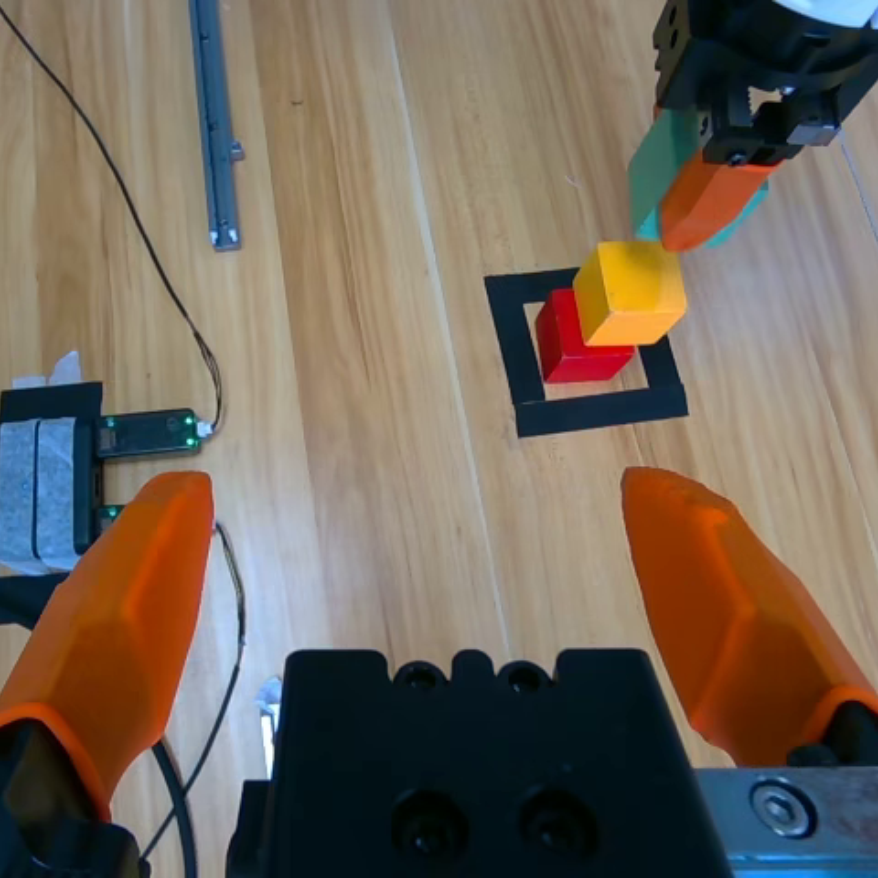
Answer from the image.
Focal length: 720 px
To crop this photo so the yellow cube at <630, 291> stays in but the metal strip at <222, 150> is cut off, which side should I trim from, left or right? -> Left.
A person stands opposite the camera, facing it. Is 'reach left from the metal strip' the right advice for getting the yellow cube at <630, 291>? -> Yes.
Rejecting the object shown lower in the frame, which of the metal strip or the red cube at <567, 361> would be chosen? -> The metal strip.
